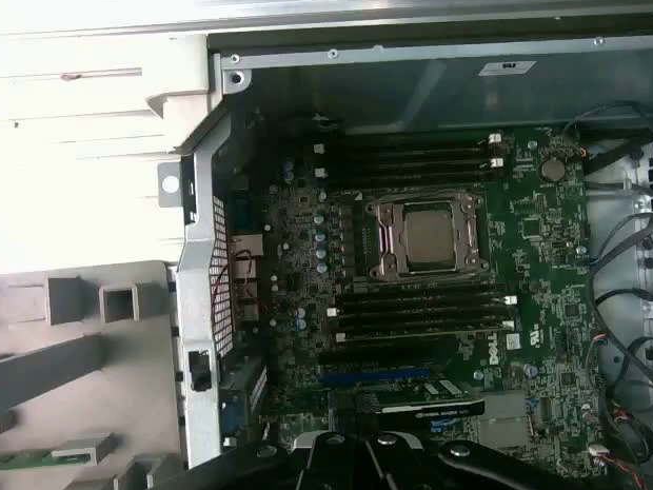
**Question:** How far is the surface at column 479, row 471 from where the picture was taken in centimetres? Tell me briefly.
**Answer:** 10 cm from the camera.

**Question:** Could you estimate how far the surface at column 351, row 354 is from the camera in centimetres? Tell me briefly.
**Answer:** About 35 cm.

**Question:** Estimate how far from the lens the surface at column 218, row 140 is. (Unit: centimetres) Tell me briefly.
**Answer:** I'd estimate 22 cm.

